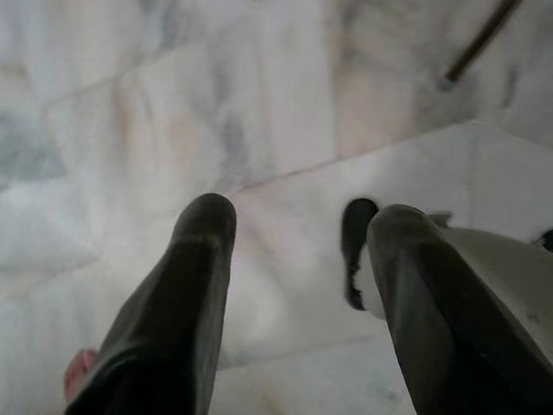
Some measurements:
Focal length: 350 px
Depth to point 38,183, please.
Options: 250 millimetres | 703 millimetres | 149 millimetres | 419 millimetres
703 millimetres
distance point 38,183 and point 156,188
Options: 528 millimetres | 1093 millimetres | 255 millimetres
255 millimetres
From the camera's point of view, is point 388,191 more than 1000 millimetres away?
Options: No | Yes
No
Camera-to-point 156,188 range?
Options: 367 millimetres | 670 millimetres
670 millimetres
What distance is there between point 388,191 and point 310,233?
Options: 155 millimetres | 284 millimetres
155 millimetres
